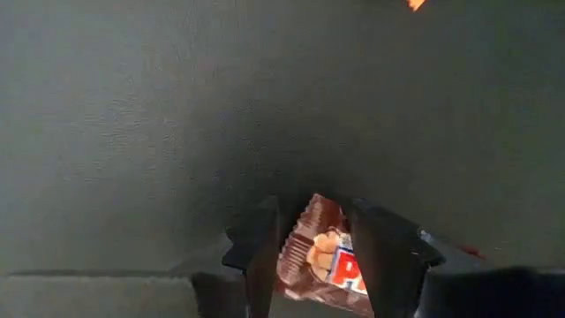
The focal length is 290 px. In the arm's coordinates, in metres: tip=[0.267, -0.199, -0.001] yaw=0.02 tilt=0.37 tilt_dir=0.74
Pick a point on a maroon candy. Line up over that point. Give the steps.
Maroon candy: pixel (322, 259)
Where the gripper would land: (311, 211)
Error right in the image ~ 0.001 m
Error up in the image ~ -0.014 m
Image right, in the arm's axes = (cos(yaw), sin(yaw)) = (cos(0.02), sin(0.02)) = (1.000, 0.020)
Image up, in the arm's axes = (-sin(yaw), cos(yaw)) = (-0.020, 1.000)
Move = error right * image right + error up * image up = 0.001 * (1.000, 0.020) + (-0.014) * (-0.020, 1.000) = (0.001, -0.014) m
New position = tip + move = (0.267, -0.199) + (0.001, -0.014) = (0.268, -0.213) m
Length of the move = sqrt(0.001**2 + (-0.014)**2) = 0.014 m
Lined up to begin with (within 0.02 m)? 0.014 < 0.02, so yes
